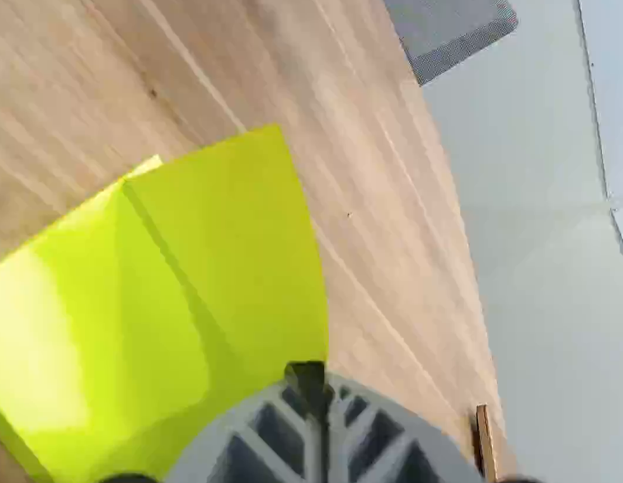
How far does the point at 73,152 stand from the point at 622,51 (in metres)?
2.702

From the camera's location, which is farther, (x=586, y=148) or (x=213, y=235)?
(x=586, y=148)

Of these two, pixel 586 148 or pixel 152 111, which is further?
pixel 586 148

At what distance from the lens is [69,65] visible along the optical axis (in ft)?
0.454

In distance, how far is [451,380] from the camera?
463 mm

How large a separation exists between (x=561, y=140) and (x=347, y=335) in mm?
2782

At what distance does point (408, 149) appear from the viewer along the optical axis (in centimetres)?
57.1

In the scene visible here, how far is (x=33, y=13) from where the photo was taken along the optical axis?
0.130 meters

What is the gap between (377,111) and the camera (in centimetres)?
47.5

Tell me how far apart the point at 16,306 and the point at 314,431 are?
0.192 feet

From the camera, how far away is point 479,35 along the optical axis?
118.2 cm

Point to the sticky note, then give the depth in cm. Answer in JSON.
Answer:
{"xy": [230, 243], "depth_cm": 13.1}

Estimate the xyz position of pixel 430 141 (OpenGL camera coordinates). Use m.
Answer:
(0.157, 0.133, -0.746)

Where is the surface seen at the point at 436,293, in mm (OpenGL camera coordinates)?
(108, -45, -493)

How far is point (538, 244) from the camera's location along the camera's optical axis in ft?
9.516

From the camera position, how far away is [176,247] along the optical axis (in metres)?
0.132

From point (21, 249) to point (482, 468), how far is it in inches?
18.21

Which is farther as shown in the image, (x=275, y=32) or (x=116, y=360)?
(x=275, y=32)
